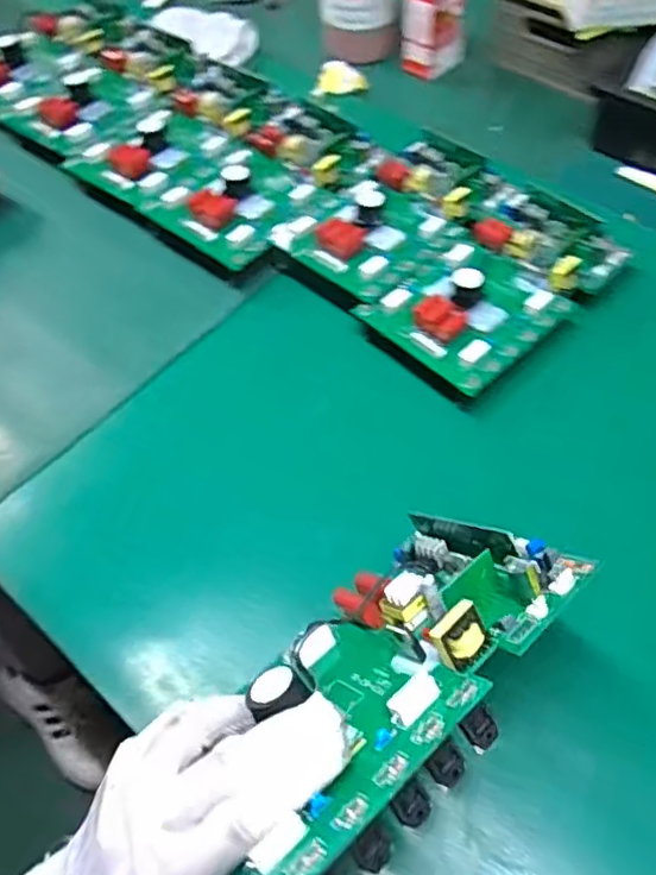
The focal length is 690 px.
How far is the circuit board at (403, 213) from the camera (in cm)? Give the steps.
Edge pixels: (317, 293), (468, 149)
Physical span ≈ 18.7 cm
Span in pixels = sqrt((468 - 317)^2 + (293 - 149)^2) = 209 px
Distance from the camera = focal length * physical span / span in pixels = 690 * 18.7 / 209 = 61.7 cm
